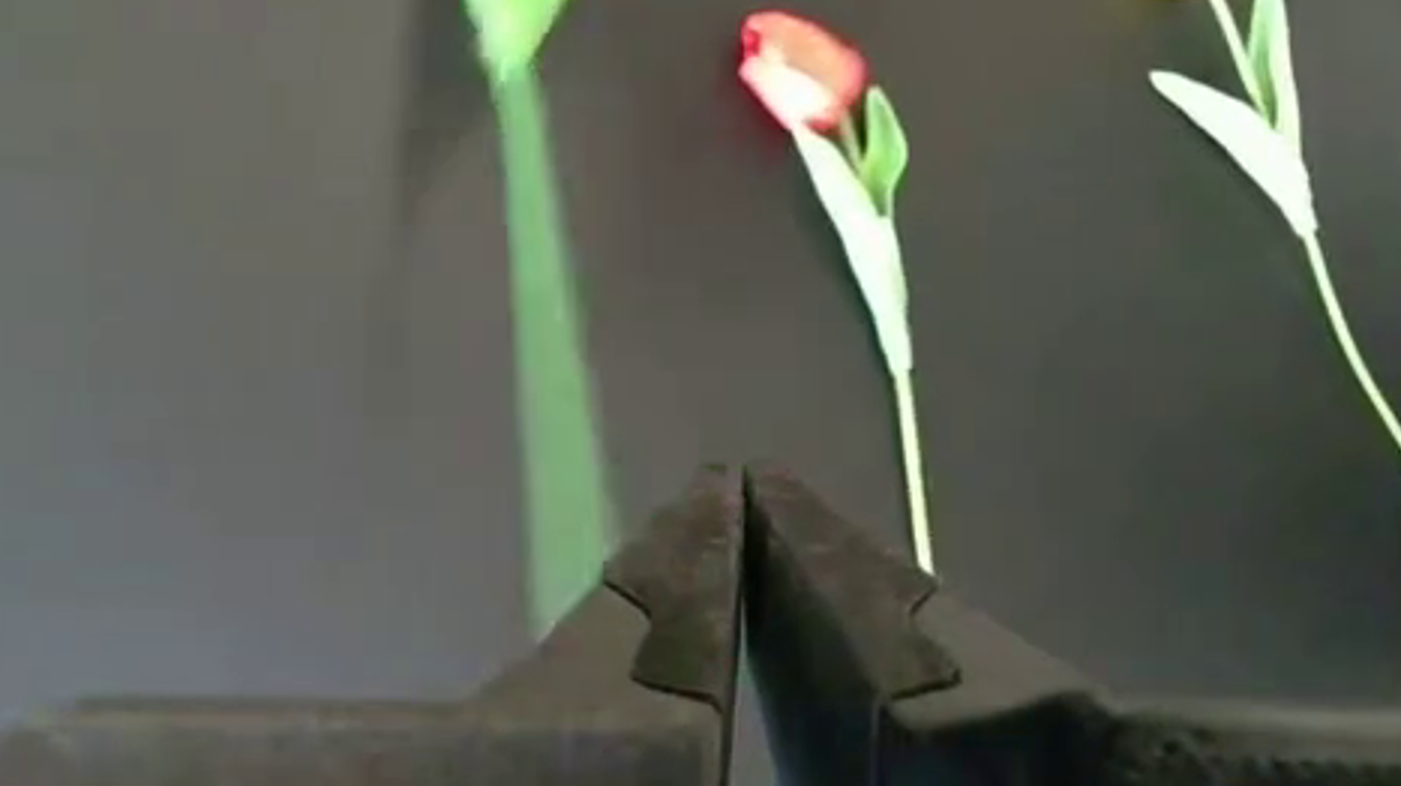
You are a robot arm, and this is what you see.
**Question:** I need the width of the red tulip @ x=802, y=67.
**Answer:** To fit around the red tulip @ x=802, y=67, the fingers should spread 3.2 cm.

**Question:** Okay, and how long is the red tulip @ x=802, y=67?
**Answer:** Physically, the red tulip @ x=802, y=67 is about 4.6 cm in length.

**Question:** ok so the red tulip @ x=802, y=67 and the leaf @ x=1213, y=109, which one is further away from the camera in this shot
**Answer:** Of the two, the red tulip @ x=802, y=67 and the leaf @ x=1213, y=109, the farther is the leaf.

